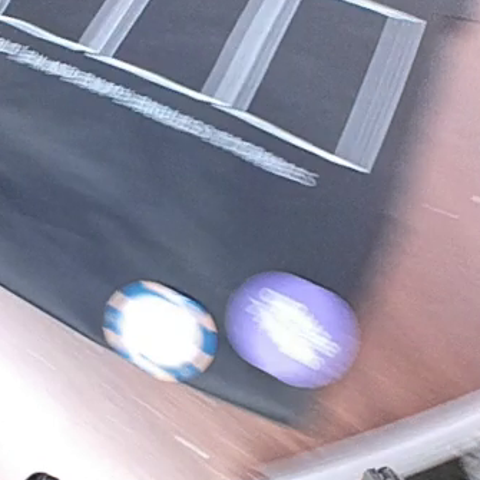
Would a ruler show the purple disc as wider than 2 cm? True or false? True
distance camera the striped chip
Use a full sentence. The depth of the striped chip is 22.8 cm.
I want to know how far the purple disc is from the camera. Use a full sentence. In this image, the depth of the purple disc is roughly 22.1 cm.
